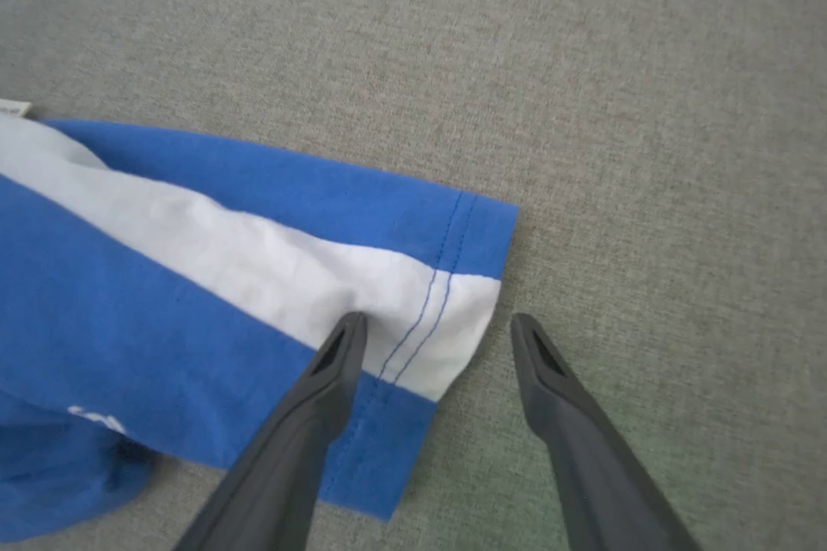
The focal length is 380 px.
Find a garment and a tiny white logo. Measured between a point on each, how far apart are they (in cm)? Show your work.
Garment: pixel (169, 254), depth ~ 10.6 cm
Tiny white logo: pixel (108, 420), depth ~ 9.1 cm
Difference across the image ~ 4.2 cm
Depth difference = 10.6 - 9.1 = 1.5 cm
Distance = sqrt(difference across the image**2 + depth difference**2) = sqrt(4.2**2 + 1.5**2) = 4.5 cm
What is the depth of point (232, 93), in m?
0.146
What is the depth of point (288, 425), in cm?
7.1
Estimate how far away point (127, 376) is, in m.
0.095
